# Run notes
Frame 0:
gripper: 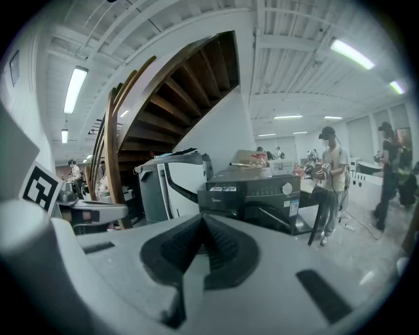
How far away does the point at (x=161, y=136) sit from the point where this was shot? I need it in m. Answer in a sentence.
The camera is 1.64 m from the point at (x=161, y=136).
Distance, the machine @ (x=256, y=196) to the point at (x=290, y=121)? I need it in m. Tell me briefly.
Straight line: 4.99 m.
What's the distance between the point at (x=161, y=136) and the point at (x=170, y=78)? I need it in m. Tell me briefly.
Roughly 0.98 m in a straight line.
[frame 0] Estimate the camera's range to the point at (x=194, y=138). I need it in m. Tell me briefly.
2.01 m, roughly.
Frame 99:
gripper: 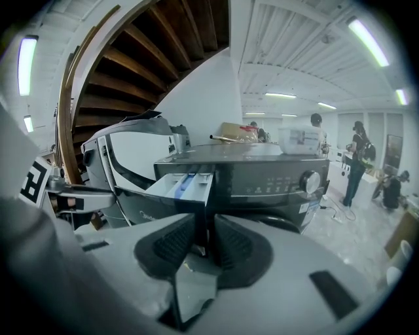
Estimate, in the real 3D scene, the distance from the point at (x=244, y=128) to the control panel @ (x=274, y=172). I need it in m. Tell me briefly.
Estimated: 0.86 m.
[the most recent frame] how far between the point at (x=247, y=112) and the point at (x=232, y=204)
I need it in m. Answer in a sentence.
It comes to 5.03 m.
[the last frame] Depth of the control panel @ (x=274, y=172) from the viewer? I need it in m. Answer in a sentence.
It's roughly 0.22 m from the lens.
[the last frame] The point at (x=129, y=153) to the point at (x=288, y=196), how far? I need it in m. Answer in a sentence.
The distance is about 0.69 m.
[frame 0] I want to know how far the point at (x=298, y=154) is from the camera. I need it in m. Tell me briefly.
Somewhere near 4.17 m.
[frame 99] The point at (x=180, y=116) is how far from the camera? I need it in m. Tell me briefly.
Looks like 1.49 m.
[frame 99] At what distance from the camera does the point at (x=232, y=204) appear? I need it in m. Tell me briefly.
Somewhere near 0.26 m.
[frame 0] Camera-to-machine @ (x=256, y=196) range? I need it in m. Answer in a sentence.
That's 0.52 m.
